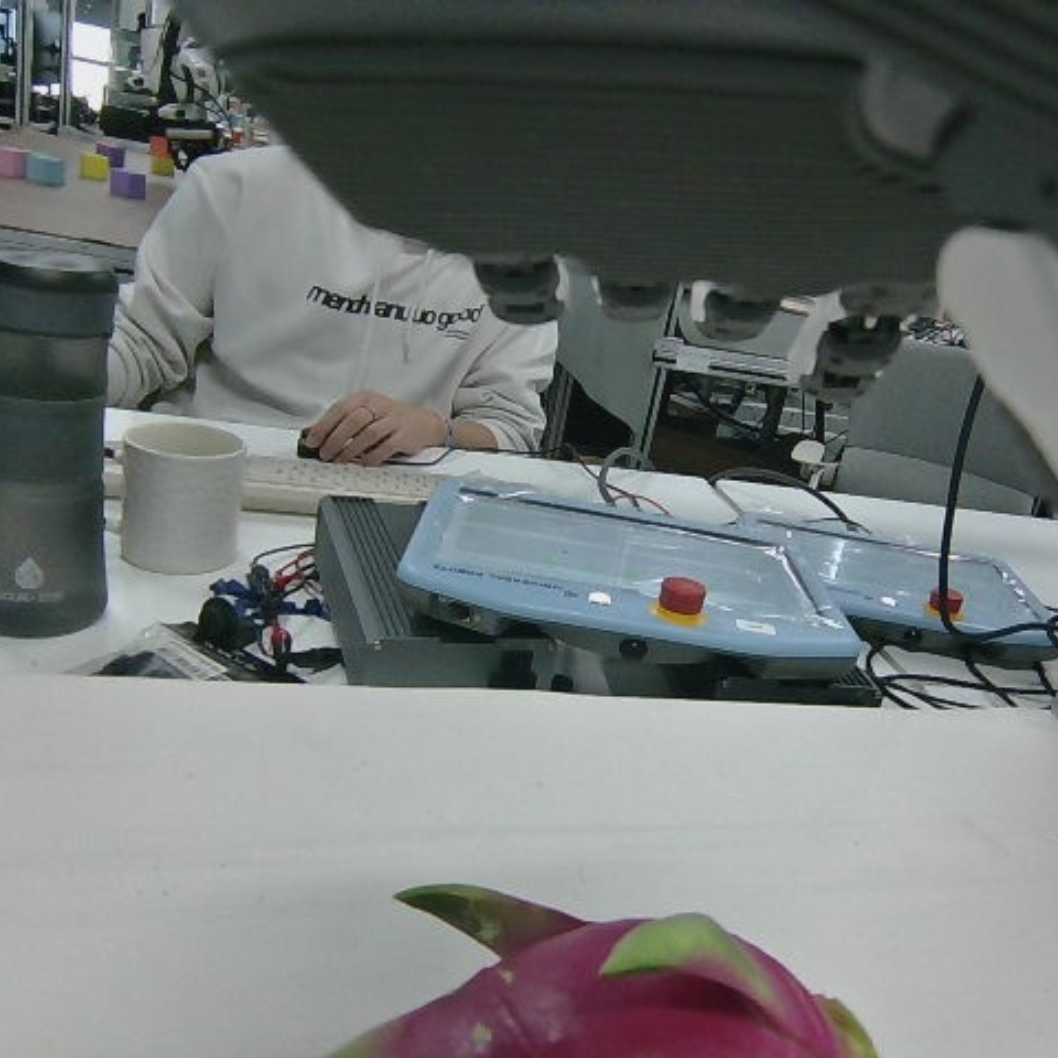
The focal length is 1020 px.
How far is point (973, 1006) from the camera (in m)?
0.390
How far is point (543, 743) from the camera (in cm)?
49.5
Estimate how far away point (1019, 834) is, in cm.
51.0
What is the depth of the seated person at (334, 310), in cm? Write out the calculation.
Real size ≈ 55.1 cm
Edge pixels: (136, 260), (549, 365)
Size in pixels = √((549 − 136)² + (365 − 260)²) = 426 px
Depth = focal length × real size / size in pixels = 1020 × 55.1 / 426 = 131.9 cm
